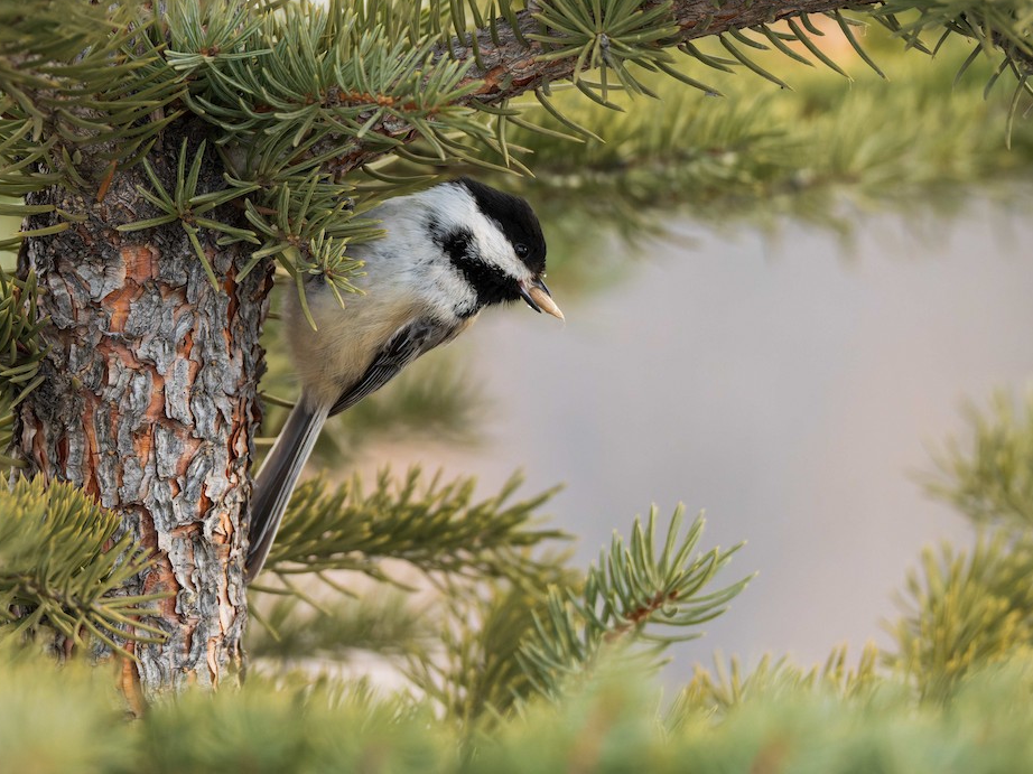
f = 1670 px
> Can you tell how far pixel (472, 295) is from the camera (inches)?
about 17.5 inches
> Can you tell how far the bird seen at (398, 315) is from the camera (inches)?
about 17.3 inches
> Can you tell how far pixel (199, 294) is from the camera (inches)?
about 12.2 inches
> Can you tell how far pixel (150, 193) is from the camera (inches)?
about 11.8 inches
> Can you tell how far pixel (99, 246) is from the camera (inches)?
about 12.0 inches
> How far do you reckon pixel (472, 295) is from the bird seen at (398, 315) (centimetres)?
about 2.1 centimetres
